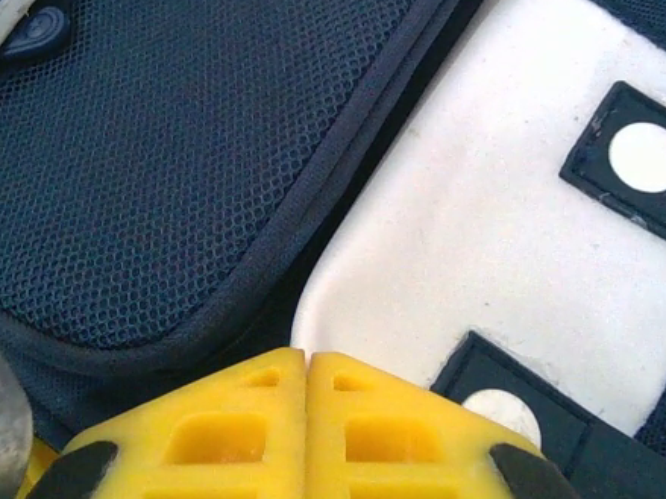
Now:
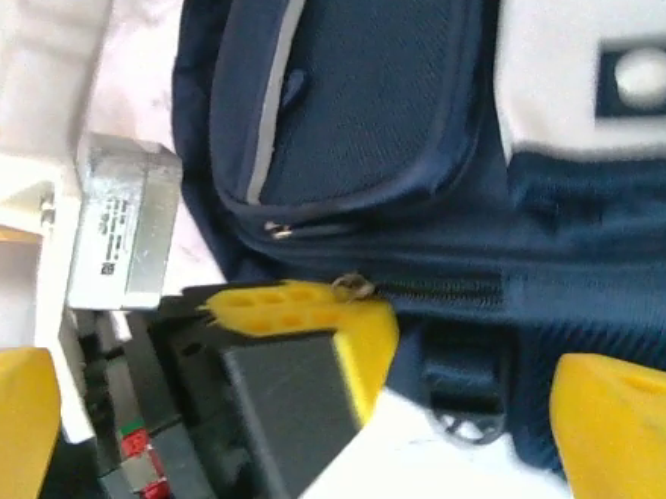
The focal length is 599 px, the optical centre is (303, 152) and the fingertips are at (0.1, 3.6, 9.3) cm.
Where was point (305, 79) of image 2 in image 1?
[62, 34]
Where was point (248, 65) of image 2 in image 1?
out of view
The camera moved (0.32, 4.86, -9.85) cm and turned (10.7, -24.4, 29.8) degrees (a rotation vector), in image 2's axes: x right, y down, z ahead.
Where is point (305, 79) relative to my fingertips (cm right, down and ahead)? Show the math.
Same point in image 1: (62, 34)
Lens distortion: small
Without the rotation = (62, 34) rotated by (-10.7, 24.4, -29.8) degrees = (323, 210)
Shift in y = 210 - 79 = 131 px
Pixels from centre = 210 - 152 = 58 px
Depth = (focal length * move down - pixels from centre * move ahead) / shift = (599 * 4.86 - 58 * (-9.85)) / 131 = (2911.14 - (-571.3)) / 131 = 3482.44 / 131 = 26.6 cm
Right of the camera = (x - centre x) * depth / focal length = (305 - 303) * 26.6 / 599 = 0.1 cm
Down from the camera = (y - centre y) * depth / focal length = (79 - 152) * 26.6 / 599 = -3.2 cm
From the fingertips = (right, down, depth) - fingertips = (0.1, -3.2, 26.6) - (0.1, 3.6, 9.3) = (0.0, -6.8, 17.3) cm
Would closing now pinch that exact spot? no
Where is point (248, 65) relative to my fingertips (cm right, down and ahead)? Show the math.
Same point in image 1: out of view, so can't triangulate
Depth ≈ 31.0 cm
Right of the camera = (x - centre x) * depth / focal length = (248 - 303) * 31.0 / 599 = -2.8 cm
Down from the camera = (y - centre y) * depth / focal length = (65 - 152) * 31.0 / 599 = -4.5 cm
From the fingertips = (right, down, depth) - fingertips = (-2.8, -4.5, 31.0) - (0.1, 3.6, 9.3) = (-2.9, -8.1, 21.7) cm
Would closing now pinch that exact spot? no
